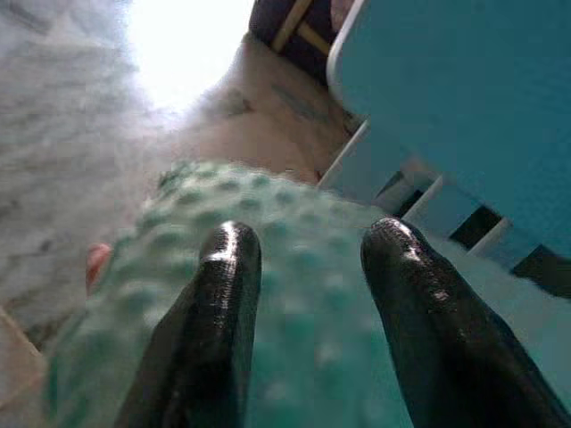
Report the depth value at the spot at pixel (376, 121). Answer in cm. approximately 27.4 centimetres
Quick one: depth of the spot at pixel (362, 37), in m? approximately 0.247 metres
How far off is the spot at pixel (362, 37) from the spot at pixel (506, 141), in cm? approximately 14.5 centimetres
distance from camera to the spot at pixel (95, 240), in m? approximately 0.616 metres
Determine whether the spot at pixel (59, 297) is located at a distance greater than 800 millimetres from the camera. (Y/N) N
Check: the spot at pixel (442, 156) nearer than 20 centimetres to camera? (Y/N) N
